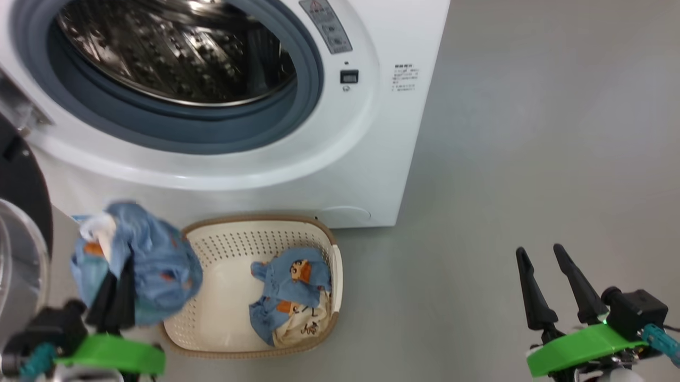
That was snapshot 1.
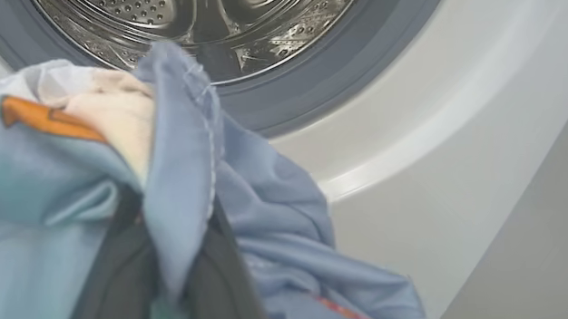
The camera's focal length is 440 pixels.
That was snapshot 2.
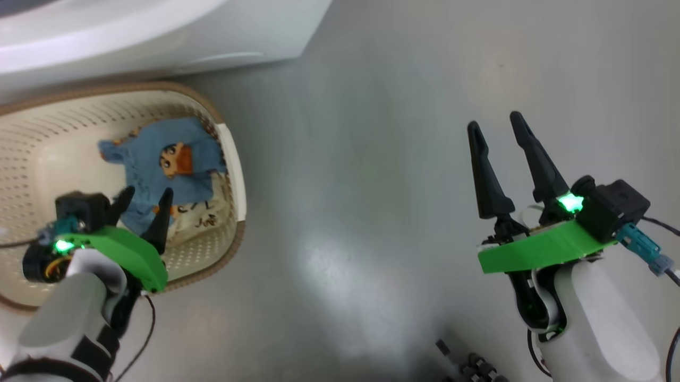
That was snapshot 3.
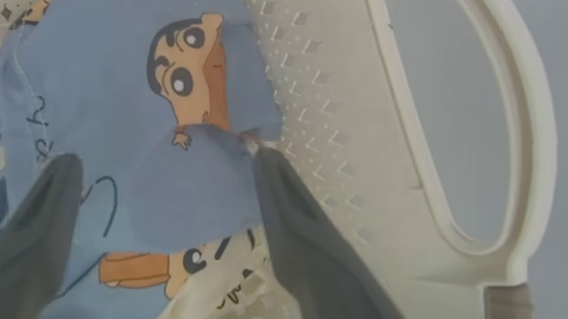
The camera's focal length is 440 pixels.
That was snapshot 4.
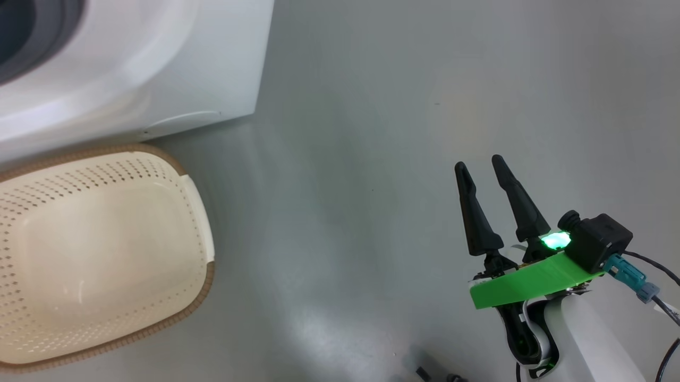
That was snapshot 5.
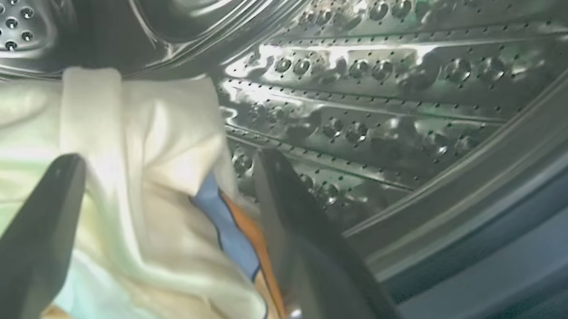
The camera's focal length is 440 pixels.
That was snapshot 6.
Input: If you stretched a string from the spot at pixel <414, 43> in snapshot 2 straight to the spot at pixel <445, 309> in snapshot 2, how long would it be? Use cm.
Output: About 36.2 cm.
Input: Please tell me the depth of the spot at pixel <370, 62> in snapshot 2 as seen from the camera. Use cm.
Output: About 35.2 cm.
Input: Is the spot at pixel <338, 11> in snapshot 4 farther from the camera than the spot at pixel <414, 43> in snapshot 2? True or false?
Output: False.
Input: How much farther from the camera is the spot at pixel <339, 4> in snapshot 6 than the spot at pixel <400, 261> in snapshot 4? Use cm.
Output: 18.1 cm.
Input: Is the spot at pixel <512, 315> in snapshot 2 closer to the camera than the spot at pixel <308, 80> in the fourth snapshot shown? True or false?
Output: False.
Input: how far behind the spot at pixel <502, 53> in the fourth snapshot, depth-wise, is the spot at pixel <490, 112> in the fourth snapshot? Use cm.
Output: About 22.9 cm.
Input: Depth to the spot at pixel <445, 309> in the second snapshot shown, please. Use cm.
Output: About 59.1 cm.
